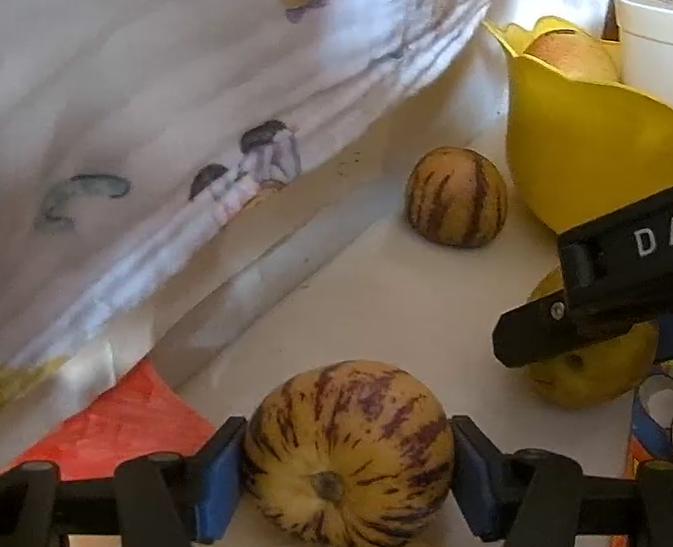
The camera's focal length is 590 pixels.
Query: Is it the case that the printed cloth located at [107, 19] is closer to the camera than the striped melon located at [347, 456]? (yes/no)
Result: Yes.
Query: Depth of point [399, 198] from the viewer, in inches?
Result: The range from the camera to point [399, 198] is 11.6 inches.
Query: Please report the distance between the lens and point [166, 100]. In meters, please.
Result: Point [166, 100] appears at a camera distance of 0.111 meters.
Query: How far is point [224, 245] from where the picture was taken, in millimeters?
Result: Relative to the camera, point [224, 245] sits at a depth of 179 millimeters.
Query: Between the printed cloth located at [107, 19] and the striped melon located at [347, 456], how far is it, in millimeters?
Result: The printed cloth located at [107, 19] lies at a distance from the striped melon located at [347, 456] of about 99 millimeters.
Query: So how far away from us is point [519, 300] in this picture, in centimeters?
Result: In this image, the depth of point [519, 300] is roughly 25.2 centimeters.
